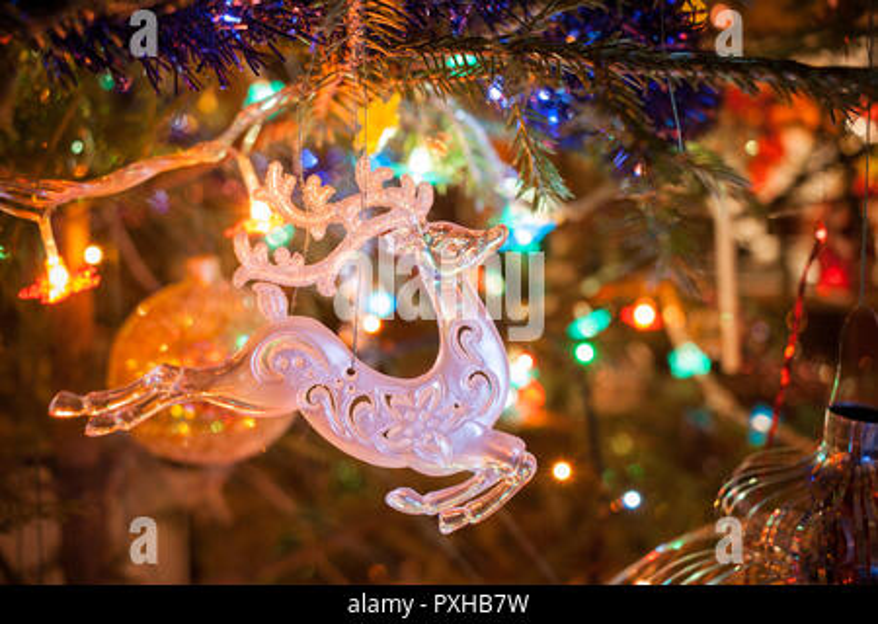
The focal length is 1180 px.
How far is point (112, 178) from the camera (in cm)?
33.2
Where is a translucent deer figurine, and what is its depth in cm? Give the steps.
Position in the image: (338, 377)
Edge pixels: (61, 392), (506, 392)
Apparent size = 506 − 61 = 445 px
True size ≈ 11.5 cm
Distance = focal length × true size ÷ apparent size = 1180 × 11.5 ÷ 445 = 30.5 cm
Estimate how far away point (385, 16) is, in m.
0.307
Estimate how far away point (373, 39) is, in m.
0.311
